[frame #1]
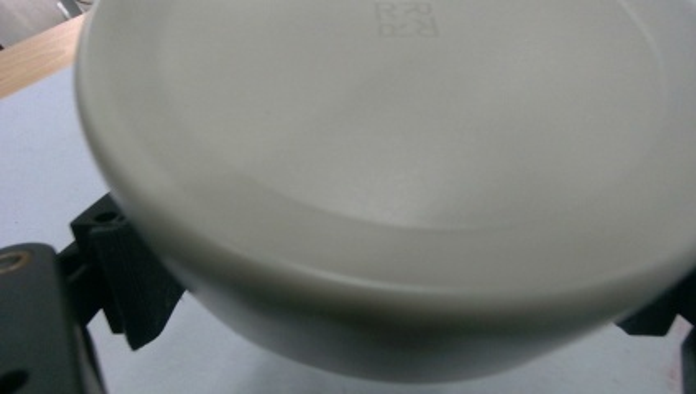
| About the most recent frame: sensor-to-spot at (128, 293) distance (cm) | 7.4 |
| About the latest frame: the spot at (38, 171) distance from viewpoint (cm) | 20.8 |
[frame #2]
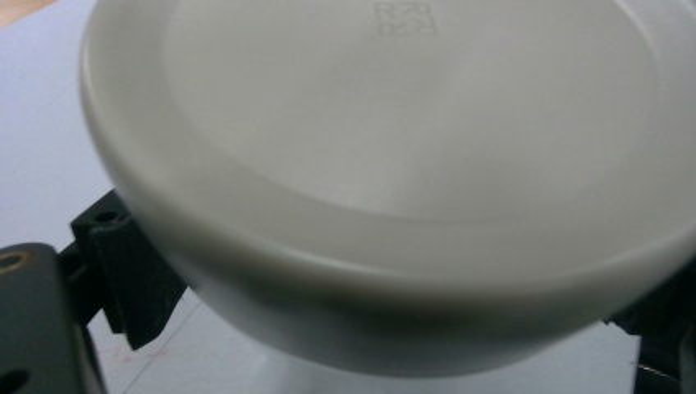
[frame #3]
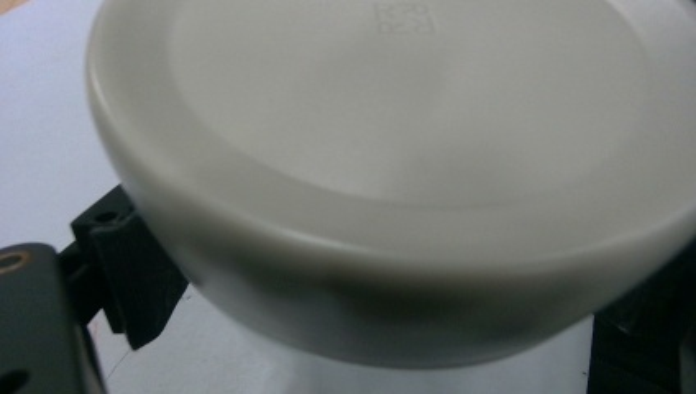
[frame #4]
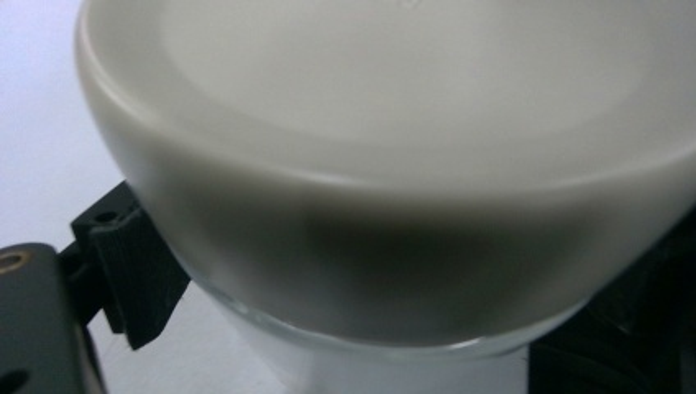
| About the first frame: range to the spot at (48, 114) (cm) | 23.3 |
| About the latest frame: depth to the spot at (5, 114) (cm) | 26.4 |
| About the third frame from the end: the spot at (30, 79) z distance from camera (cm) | 26.6 |
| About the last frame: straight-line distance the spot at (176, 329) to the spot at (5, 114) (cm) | 22.6 |
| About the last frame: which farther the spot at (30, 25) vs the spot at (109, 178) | spot at (30, 25) |
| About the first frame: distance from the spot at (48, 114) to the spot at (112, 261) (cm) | 23.1 |
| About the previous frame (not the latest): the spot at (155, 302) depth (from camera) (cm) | 7.8 |
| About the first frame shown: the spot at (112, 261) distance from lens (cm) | 7.1 |
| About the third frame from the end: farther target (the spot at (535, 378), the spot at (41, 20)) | spot at (41, 20) |
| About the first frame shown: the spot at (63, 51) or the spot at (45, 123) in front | spot at (45, 123) |
